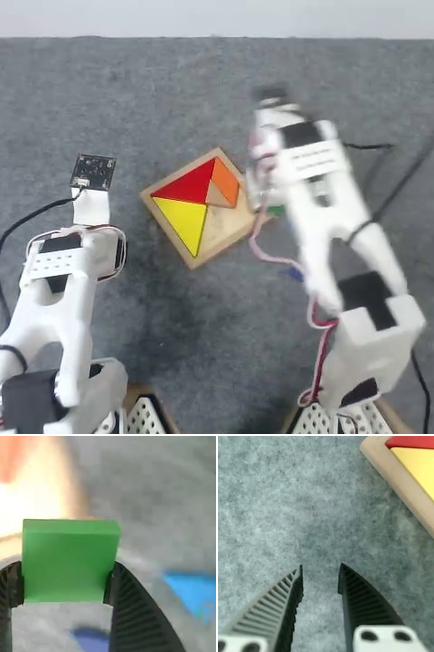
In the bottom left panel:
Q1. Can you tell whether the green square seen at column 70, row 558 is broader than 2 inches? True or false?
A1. false

